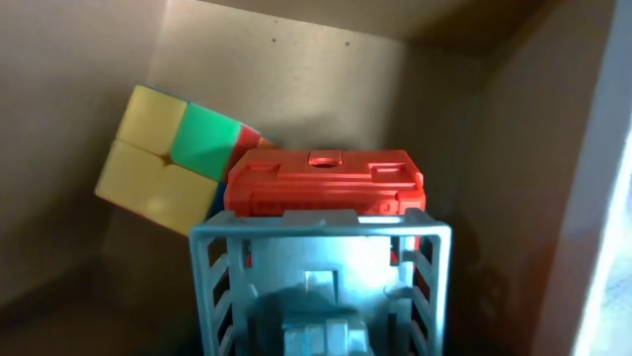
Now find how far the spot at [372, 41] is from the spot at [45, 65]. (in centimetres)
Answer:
14.8 centimetres
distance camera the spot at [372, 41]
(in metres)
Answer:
0.170 metres
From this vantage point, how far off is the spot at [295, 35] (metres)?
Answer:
0.176 metres
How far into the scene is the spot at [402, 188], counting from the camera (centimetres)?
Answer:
8.2 centimetres
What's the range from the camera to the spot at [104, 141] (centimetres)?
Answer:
16.4 centimetres
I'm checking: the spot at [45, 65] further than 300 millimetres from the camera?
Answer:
no
